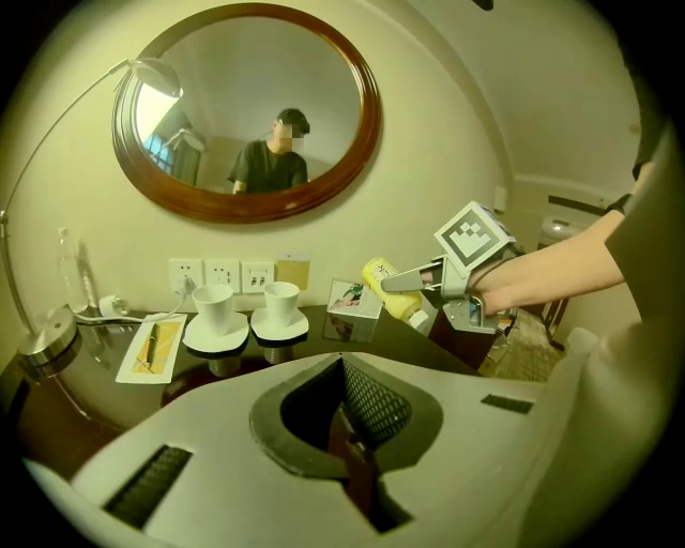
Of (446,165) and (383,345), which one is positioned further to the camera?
(446,165)

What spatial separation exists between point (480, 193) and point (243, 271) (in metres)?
1.706

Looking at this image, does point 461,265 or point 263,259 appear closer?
point 461,265

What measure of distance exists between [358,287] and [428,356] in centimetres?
27.7

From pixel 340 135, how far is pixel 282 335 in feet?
1.883

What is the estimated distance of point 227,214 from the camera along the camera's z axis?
324 mm

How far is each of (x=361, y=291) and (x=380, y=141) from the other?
529 mm

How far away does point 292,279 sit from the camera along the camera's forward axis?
0.480m

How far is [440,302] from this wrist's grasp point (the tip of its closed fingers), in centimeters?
16.7

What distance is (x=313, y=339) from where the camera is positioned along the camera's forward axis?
366 millimetres

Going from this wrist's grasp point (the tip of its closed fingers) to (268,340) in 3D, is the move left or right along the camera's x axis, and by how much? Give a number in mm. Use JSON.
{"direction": "left", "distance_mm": 166}

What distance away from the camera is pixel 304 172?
0.390m

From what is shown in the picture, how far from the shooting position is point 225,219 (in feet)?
1.069

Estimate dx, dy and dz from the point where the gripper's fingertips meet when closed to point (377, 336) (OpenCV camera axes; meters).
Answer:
(0.099, 0.133, 0.312)

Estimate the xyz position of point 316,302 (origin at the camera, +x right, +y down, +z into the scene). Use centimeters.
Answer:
(-7.7, 11.3, 54.1)

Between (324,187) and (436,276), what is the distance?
1.204 feet

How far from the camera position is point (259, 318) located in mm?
380

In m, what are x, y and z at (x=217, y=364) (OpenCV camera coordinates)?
(-0.223, 0.176, 0.232)

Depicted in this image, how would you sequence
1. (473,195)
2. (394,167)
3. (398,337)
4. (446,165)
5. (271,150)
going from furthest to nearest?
(473,195) → (446,165) → (394,167) → (398,337) → (271,150)

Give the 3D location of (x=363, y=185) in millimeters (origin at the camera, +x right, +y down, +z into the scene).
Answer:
(82, -280, 500)

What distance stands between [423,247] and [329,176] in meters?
0.590

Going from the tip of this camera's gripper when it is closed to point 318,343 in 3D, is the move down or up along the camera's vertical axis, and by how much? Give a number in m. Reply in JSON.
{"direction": "down", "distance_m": 0.120}

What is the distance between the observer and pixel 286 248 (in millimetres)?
444

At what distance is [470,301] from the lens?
17.3 centimetres

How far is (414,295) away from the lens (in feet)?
0.808

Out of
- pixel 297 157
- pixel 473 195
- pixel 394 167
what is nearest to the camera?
pixel 297 157

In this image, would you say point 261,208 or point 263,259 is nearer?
point 261,208
